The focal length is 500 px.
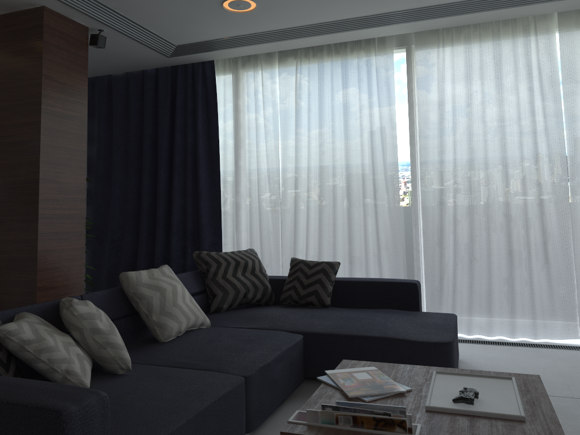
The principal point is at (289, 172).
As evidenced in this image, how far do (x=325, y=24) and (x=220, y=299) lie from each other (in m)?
2.31

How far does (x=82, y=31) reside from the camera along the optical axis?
13.1 feet

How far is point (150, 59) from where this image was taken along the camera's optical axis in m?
4.89

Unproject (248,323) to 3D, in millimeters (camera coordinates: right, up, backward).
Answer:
(-266, -978, -3245)

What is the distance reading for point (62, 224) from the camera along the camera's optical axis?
3.69 metres

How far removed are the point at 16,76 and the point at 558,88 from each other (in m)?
4.13

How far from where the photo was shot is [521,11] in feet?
12.8

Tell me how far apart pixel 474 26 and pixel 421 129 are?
38.2 inches

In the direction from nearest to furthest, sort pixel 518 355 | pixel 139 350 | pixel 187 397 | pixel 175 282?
pixel 187 397 < pixel 139 350 < pixel 175 282 < pixel 518 355

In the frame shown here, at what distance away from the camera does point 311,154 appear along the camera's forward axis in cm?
465

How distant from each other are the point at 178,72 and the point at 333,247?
2347mm

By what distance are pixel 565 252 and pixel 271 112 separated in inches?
109

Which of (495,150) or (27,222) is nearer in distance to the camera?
(27,222)

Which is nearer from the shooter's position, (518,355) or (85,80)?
(518,355)

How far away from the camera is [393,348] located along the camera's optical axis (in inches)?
111

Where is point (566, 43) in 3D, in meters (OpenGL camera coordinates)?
(2.18, 1.02, -3.95)

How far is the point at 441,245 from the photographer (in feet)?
13.5

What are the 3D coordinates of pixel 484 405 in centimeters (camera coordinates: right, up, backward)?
(65, -78, -167)

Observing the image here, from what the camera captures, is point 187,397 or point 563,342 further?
point 563,342

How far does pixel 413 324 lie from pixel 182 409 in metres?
1.74

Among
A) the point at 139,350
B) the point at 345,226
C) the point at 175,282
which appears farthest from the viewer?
the point at 345,226

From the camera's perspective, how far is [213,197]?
489 centimetres

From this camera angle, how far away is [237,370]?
7.51 ft
